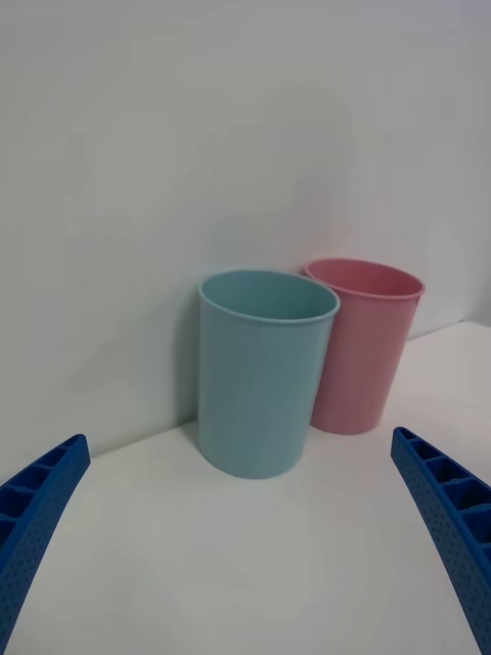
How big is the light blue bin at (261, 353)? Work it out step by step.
Actual size ≈ 26.4 cm
Opposite edges: (267, 477), (269, 271)
Size in pixels = √((269 - 267)² + (477 - 271)²) = 206 px
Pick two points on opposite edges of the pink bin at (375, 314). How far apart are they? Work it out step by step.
Actual size ≈ 25.9 cm
Opposite edges: (364, 261), (364, 431)
Size in pixels = 431 - 261 = 170 px
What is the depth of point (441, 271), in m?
0.832
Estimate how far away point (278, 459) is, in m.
0.501
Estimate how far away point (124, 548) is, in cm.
41.3
